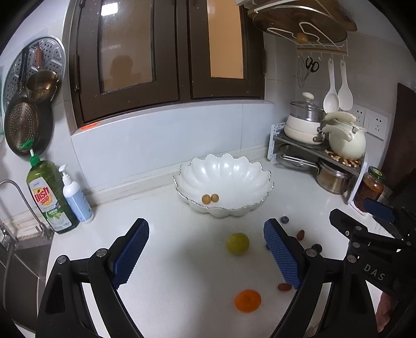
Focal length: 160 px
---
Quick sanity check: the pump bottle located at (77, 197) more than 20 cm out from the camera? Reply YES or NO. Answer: YES.
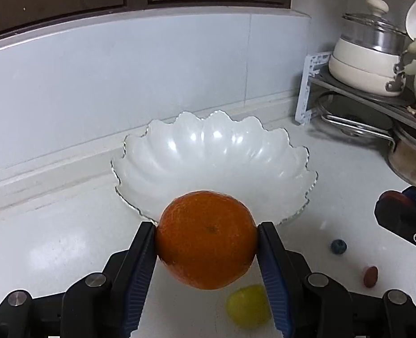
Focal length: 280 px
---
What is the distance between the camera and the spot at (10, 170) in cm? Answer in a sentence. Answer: I'd say 36.6 cm.
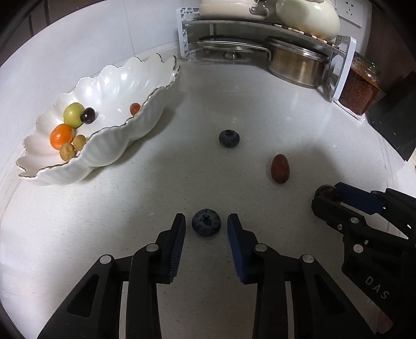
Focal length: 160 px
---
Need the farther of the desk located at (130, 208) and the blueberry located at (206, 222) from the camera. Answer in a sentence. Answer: My answer is the desk.
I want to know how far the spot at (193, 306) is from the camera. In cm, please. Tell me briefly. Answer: Looks like 9.2 cm.
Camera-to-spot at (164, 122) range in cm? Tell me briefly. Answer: 20.5 cm from the camera.
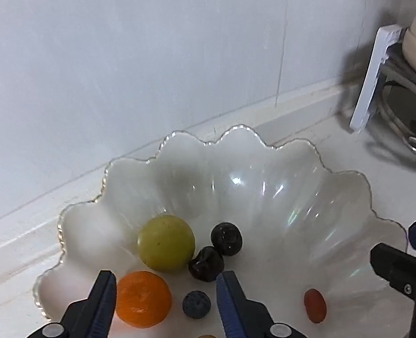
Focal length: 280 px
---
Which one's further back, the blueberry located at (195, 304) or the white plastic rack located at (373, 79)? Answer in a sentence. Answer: My answer is the white plastic rack.
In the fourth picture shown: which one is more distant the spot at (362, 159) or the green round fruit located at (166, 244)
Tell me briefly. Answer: The spot at (362, 159), I'd say.
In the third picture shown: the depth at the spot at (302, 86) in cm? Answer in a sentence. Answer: The spot at (302, 86) sits about 27.6 cm away.
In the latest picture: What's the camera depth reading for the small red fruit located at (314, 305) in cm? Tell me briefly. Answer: Maybe 20.0 cm.
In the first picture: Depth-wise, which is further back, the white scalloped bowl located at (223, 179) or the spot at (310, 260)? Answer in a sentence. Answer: It would be the white scalloped bowl located at (223, 179).
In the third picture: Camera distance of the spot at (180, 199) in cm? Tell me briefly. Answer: Close to 14.3 cm.
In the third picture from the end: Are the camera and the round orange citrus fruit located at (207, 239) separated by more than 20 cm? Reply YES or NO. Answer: NO.
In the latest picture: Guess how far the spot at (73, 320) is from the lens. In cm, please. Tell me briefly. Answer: Looks like 7.4 cm.
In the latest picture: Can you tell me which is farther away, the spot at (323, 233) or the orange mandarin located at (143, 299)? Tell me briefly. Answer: The spot at (323, 233), by depth.
